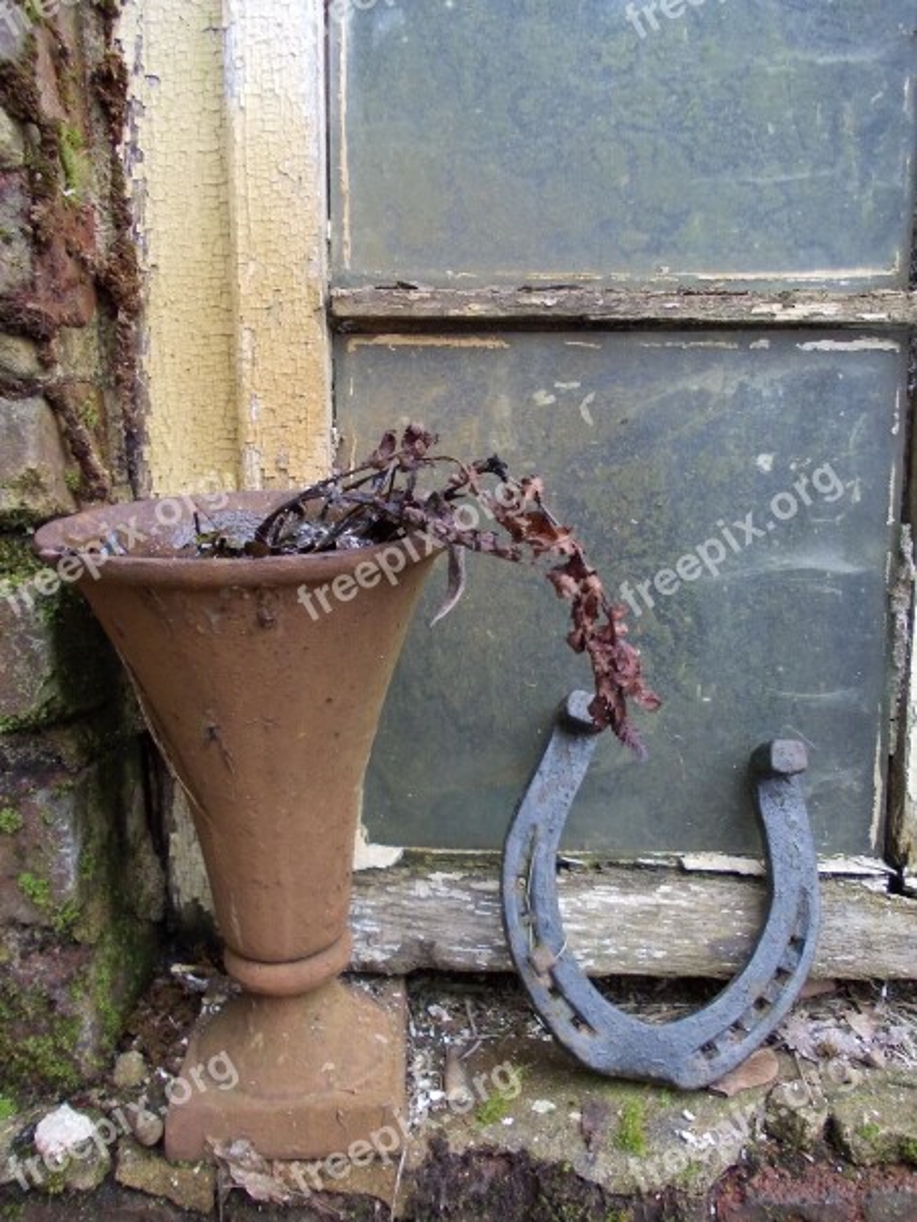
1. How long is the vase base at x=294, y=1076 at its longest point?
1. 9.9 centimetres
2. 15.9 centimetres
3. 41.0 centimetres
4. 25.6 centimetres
1
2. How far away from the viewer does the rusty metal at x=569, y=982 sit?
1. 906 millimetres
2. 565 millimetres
2
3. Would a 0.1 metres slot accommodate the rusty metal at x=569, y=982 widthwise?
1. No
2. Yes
1
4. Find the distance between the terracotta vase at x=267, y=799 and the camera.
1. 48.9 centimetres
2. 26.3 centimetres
1
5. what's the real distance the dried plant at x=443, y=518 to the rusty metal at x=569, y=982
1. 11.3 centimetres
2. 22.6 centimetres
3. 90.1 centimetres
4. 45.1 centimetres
2
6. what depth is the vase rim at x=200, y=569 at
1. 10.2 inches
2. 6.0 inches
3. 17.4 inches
3
